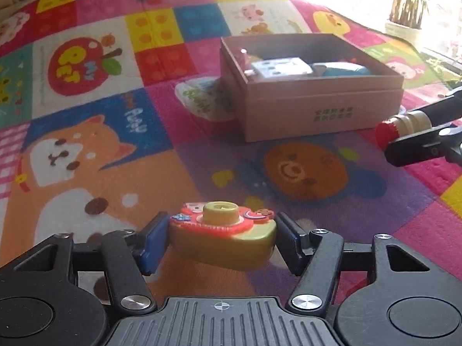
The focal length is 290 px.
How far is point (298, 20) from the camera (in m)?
0.632
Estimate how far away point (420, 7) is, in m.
1.344
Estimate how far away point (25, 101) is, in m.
0.420
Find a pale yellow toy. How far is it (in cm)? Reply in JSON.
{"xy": [218, 234], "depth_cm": 12.4}
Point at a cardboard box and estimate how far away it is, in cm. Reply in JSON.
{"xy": [309, 106], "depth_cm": 29.6}
